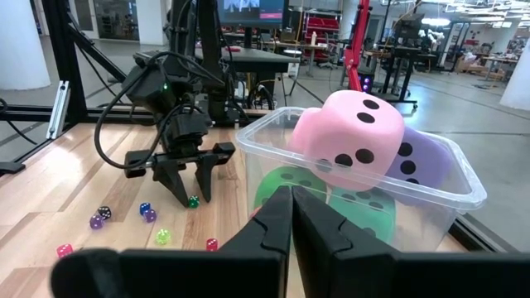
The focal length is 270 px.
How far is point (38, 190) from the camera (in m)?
0.427
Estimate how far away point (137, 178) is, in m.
0.484
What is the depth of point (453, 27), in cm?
506.1
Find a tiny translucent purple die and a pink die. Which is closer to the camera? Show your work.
Tiny translucent purple die: pixel (150, 214), depth ≈ 38.6 cm
Pink die: pixel (346, 135), depth ≈ 24.9 cm
Comparison: 24.9 < 38.6
Closer: pink die
